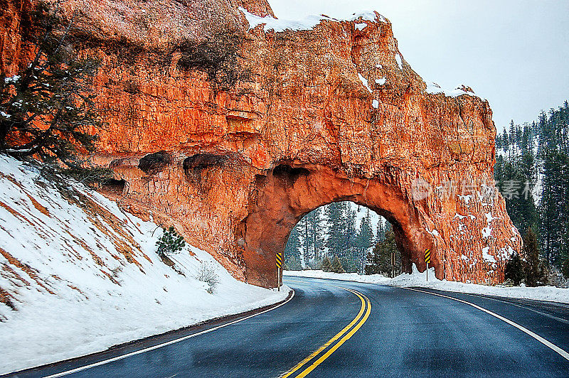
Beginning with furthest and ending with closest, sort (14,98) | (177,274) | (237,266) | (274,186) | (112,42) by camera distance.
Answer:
(274,186) > (237,266) > (112,42) > (177,274) > (14,98)

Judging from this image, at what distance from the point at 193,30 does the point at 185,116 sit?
4.25 meters

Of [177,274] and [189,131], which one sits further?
[189,131]

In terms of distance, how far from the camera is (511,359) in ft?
20.8

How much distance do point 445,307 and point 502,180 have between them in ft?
146

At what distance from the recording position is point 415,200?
30375 mm

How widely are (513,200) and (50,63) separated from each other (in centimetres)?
5294

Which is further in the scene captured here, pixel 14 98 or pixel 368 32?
pixel 368 32

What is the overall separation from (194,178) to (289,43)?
31.2ft

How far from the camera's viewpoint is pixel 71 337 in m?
7.71

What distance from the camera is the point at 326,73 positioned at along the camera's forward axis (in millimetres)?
26484

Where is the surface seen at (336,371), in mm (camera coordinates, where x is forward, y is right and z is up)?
(5773, 659, -2308)

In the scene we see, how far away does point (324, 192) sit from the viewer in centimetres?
3053

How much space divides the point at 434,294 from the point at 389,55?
16031mm

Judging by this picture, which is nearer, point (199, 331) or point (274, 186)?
point (199, 331)

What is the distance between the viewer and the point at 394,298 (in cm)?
1845

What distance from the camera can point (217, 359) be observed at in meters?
6.71

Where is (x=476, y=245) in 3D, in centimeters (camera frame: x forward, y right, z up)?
(3183, 1332, -393)

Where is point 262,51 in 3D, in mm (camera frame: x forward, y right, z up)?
(25234, -1195, 7581)

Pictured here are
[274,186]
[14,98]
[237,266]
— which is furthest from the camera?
[274,186]

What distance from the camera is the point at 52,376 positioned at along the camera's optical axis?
562cm

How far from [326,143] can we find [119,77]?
12068 millimetres

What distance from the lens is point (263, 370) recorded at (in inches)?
234
